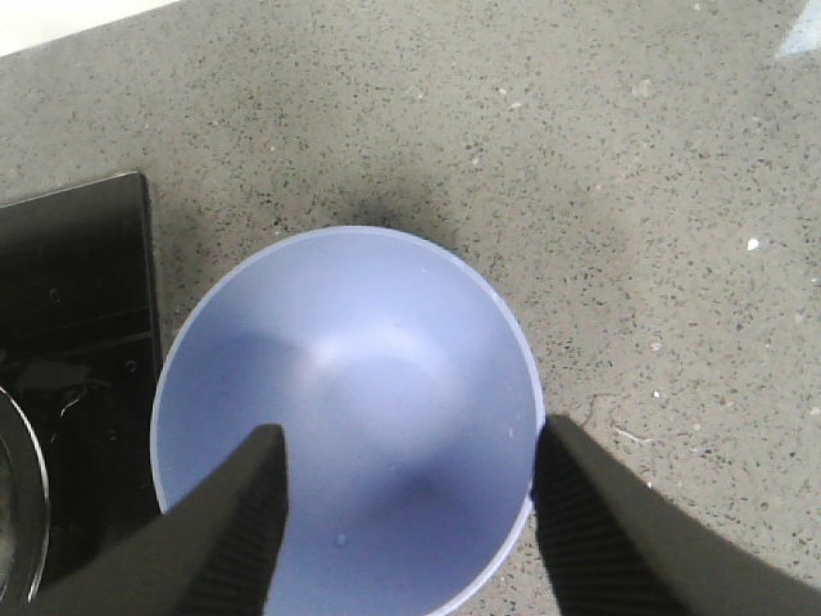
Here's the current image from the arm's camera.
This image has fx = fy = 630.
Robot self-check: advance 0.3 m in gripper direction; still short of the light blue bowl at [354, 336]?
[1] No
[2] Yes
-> 1
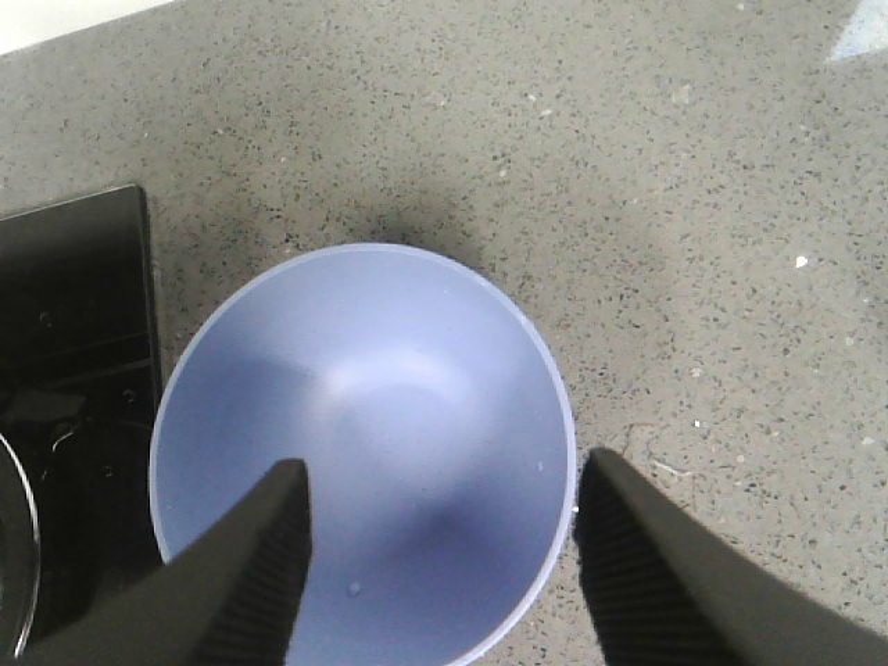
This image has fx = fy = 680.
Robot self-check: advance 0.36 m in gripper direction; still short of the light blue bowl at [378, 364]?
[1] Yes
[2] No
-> 2
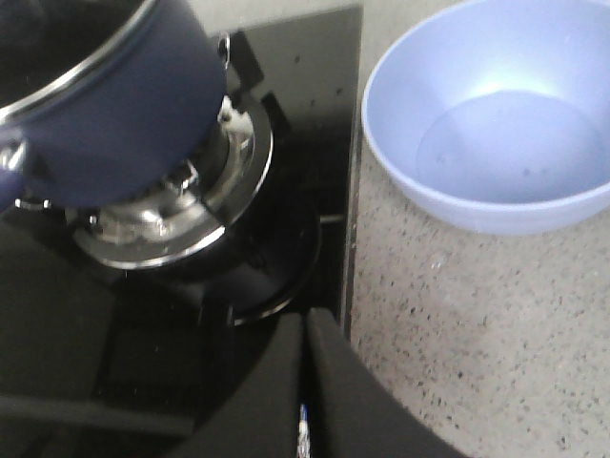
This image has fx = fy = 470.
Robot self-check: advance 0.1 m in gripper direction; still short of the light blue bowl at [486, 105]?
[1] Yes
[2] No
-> 1
